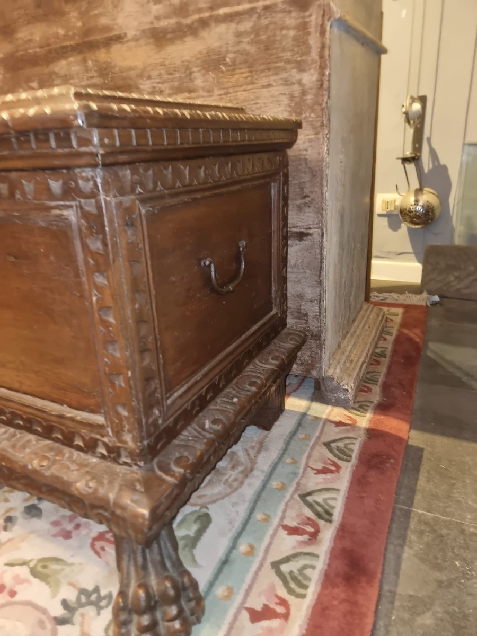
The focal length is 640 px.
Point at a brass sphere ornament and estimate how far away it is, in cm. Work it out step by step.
Location: (420, 207)
Endpoints: (402, 220), (438, 194)
Apparent span = √((438 - 402)² + (220 - 194)²) = 44 px
Physical span ≈ 16.5 cm
Distance = focal length · physical span / apparent span = 640 · 16.5 / 44 = 240.0 cm
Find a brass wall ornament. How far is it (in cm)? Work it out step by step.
Location: (420, 196)
Endpoints: (412, 96), (420, 227)
Apparent span = √((420 - 412)² + (227 - 96)²) = 131 px
Physical span ≈ 48.7 cm
Distance = focal length · physical span / apparent span = 640 · 48.7 / 131 = 237.9 cm
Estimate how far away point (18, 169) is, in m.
1.10
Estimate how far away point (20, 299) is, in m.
1.17
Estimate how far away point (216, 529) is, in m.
1.34
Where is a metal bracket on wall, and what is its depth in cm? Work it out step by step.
Location: (415, 123)
Endpoints: (414, 159), (415, 97)
Apparent span = √((415 - 414)² + (159 - 97)²) = 62 px
Physical span ≈ 22.7 cm
Distance = focal length · physical span / apparent span = 640 · 22.7 / 62 = 234.3 cm
